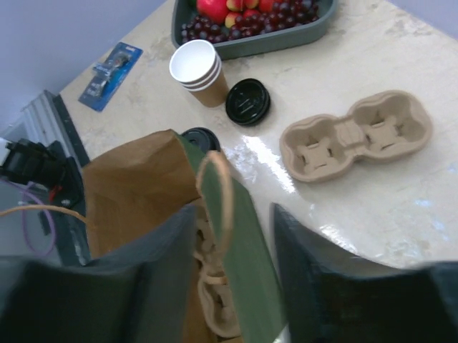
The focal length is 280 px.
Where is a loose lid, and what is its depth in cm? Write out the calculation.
Position in the image: (248, 101)
Edges: (231, 119), (264, 86)
Span in pixels = √((264 - 231)² + (119 - 86)²) = 47 px
True span ≈ 8.7 cm
Distance from the camera = focal length · true span / span in pixels = 280 · 8.7 / 47 = 51.8 cm
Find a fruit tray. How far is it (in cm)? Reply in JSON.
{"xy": [286, 41], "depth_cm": 55.1}
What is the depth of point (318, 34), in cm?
54.9
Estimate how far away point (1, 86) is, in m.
0.73
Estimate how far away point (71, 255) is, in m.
0.58
